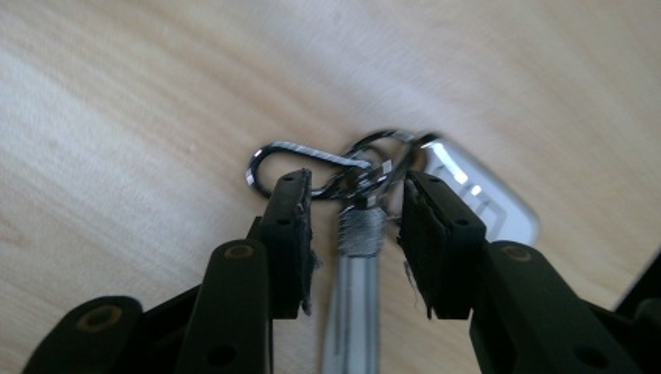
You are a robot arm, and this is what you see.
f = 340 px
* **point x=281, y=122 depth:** 12.3 cm
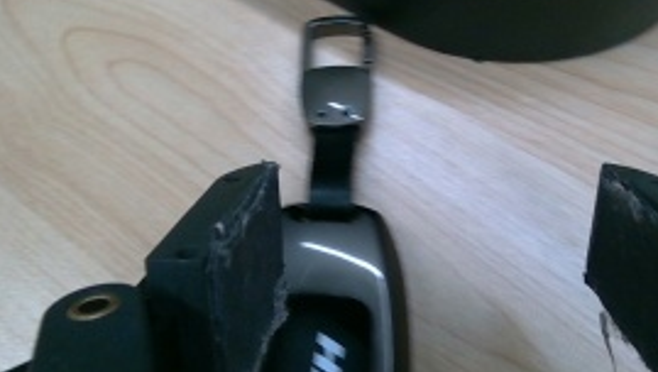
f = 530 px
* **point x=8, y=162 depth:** 16.0 cm
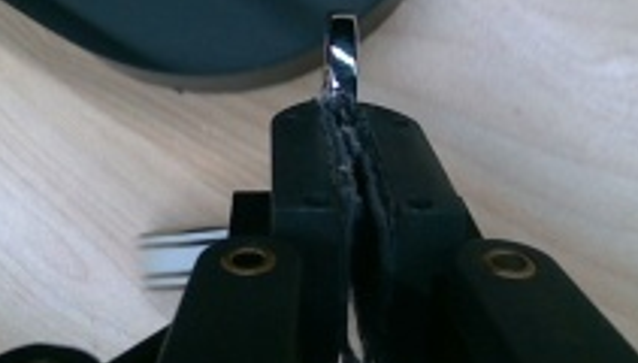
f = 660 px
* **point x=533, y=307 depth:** 6.8 cm
